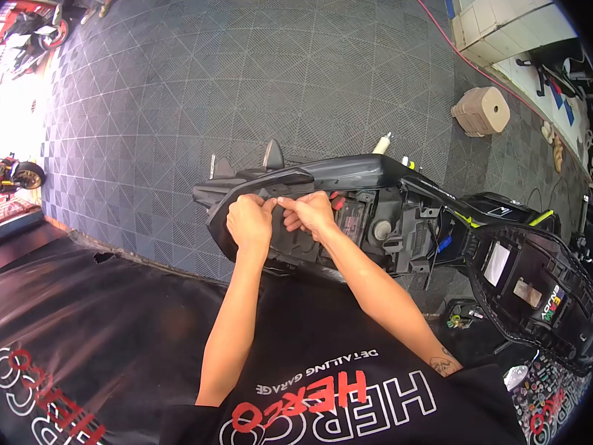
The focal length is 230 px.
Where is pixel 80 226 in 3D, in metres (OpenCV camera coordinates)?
(-2.174, 0.057, 1.521)

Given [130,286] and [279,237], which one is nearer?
[279,237]

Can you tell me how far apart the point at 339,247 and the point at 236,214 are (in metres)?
0.190

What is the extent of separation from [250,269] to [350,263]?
16.6 cm

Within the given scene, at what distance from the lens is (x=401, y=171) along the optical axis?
1.821ft

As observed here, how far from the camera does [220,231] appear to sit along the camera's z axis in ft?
1.415

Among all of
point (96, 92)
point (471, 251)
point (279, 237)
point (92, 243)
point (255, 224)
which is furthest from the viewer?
point (92, 243)

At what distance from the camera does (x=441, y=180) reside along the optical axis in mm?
1237

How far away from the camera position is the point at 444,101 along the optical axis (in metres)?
1.075

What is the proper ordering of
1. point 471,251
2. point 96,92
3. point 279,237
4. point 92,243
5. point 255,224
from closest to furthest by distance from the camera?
point 255,224
point 279,237
point 471,251
point 96,92
point 92,243

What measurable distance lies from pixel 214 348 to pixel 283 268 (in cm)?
27.3

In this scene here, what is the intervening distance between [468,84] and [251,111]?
1.495 meters

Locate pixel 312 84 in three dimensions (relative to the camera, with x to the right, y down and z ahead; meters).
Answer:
(0.105, -0.801, 1.150)

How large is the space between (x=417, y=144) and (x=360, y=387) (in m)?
1.371

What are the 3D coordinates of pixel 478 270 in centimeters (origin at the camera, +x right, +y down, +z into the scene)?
(58.0, 15.2, 54.0)

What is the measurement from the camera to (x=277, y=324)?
0.390 meters

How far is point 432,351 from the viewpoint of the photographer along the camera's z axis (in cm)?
23.6

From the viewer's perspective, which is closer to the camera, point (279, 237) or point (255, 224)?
point (255, 224)

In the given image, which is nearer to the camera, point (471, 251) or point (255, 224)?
point (255, 224)

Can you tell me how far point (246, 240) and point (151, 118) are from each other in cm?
147.3

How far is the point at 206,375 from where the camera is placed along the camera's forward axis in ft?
0.832

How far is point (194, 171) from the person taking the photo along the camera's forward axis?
135.0 centimetres

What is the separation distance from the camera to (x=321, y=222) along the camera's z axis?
1.332ft
